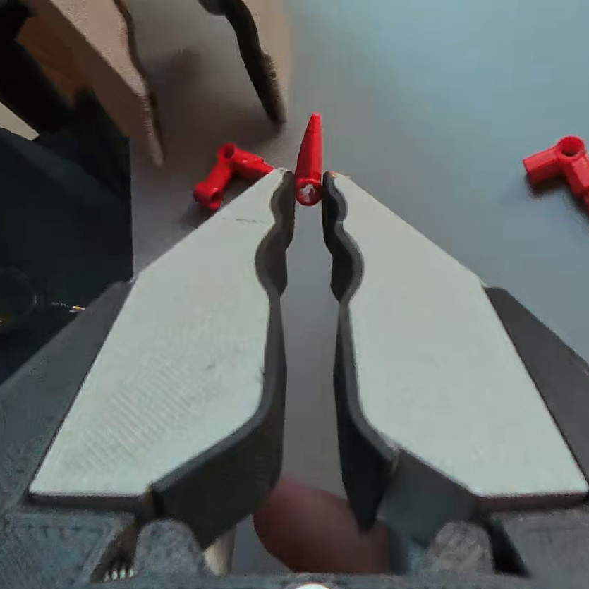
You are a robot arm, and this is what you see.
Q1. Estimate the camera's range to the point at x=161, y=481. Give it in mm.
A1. 68 mm

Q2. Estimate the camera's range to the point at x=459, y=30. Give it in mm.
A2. 178 mm

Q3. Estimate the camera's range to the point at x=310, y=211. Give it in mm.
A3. 183 mm

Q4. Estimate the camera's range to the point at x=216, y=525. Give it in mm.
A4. 75 mm

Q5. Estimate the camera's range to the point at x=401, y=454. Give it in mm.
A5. 71 mm

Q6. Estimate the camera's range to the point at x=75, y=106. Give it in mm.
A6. 431 mm

